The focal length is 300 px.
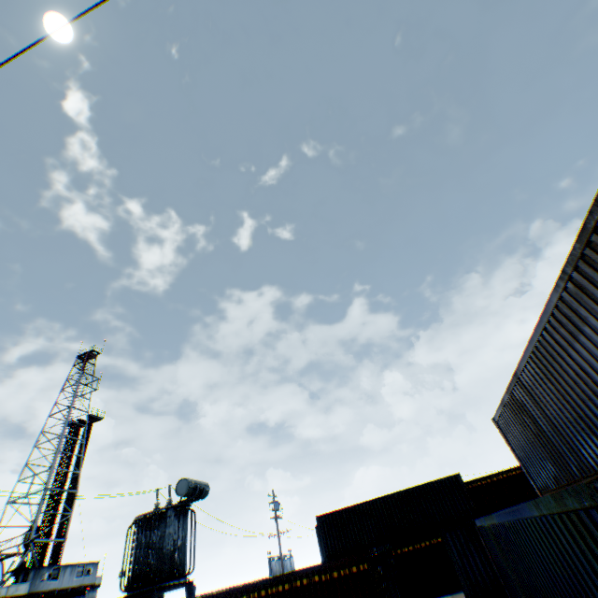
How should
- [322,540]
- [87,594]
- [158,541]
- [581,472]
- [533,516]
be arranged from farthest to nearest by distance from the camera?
[87,594], [322,540], [158,541], [581,472], [533,516]

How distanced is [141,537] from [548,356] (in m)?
17.4

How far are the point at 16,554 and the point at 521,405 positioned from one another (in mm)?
47689

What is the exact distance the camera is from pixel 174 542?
533 inches

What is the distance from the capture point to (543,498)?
3.70m

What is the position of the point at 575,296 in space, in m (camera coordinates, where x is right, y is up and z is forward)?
(5.06, 0.04, 5.48)

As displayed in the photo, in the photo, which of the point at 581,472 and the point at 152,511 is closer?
the point at 581,472

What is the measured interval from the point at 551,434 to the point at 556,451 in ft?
1.84

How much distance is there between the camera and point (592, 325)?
5.34 meters

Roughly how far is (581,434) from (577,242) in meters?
5.02

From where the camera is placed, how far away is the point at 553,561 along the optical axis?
4.32 metres

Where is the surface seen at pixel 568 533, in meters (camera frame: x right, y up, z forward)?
(3.10, -2.69, 3.43)

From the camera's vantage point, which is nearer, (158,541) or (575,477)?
(575,477)

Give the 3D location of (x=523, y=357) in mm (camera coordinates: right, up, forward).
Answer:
(6083, -1581, 8094)

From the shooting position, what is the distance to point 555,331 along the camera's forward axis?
252 inches

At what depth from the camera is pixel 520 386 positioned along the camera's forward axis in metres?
8.98

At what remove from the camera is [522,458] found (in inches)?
441

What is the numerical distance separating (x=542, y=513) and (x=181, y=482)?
601 inches

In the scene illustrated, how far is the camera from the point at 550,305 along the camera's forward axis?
6.17m

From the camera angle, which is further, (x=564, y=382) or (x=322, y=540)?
(x=322, y=540)

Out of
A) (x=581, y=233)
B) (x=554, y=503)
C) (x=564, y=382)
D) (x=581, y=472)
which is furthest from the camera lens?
(x=581, y=472)

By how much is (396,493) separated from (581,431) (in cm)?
2135

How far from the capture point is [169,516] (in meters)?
14.2
